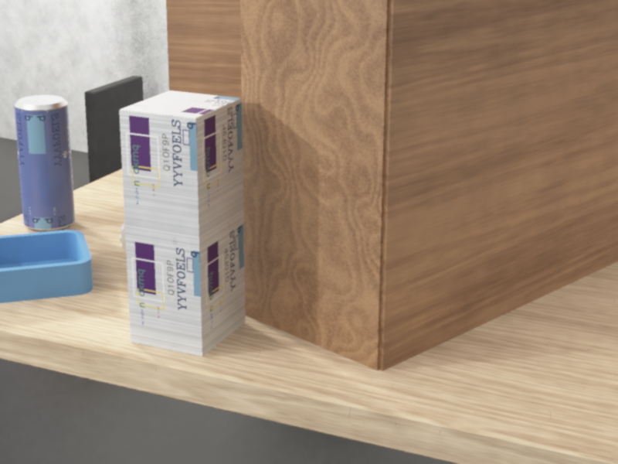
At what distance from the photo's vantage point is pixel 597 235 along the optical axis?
1099 mm

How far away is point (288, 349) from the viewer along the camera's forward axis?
0.944 m

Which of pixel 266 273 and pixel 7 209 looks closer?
pixel 266 273

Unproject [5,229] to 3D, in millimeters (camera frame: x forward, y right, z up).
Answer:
(1220, -316, 3)

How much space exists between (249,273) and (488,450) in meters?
0.273

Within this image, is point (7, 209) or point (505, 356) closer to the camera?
point (505, 356)

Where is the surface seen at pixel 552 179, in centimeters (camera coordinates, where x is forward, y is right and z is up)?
(101.9, 21.2, 4.5)

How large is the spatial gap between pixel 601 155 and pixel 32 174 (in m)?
0.559

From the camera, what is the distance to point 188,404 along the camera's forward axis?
2.627 m

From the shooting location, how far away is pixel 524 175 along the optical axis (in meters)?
0.986

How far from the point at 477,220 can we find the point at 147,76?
3.547 meters

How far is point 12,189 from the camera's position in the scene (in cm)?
416.3

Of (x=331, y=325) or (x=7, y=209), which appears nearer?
(x=331, y=325)

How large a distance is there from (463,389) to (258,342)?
177 mm

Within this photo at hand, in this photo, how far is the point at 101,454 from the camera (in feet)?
7.938

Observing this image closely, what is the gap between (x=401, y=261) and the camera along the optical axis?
0.892m

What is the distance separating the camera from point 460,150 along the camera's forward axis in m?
0.913

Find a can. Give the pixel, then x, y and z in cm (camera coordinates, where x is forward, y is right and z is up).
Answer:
(45, 162), at (118.3, -26.6, 7.0)
